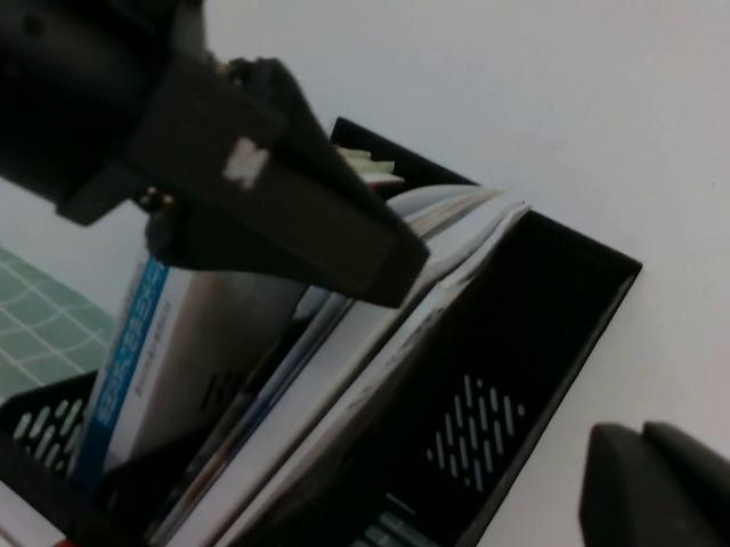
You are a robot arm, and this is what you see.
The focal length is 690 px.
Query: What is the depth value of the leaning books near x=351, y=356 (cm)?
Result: It's 27 cm away.
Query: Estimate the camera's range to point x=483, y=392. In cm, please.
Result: The depth is 50 cm.
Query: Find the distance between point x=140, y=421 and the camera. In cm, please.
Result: Roughly 38 cm.
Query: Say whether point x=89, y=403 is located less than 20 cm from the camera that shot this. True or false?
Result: False.
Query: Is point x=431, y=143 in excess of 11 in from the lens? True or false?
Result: True.
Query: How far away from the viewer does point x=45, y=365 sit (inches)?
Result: That's 24 in.
